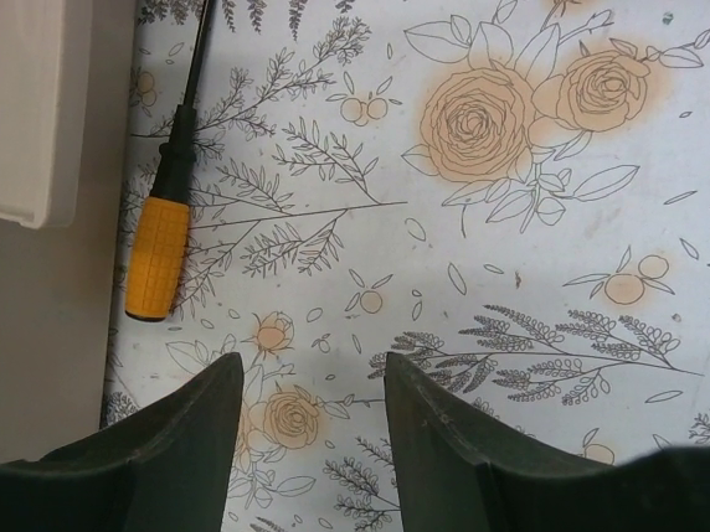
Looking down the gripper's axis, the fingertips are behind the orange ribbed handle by 77 millimetres.
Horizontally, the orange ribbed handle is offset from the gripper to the left.
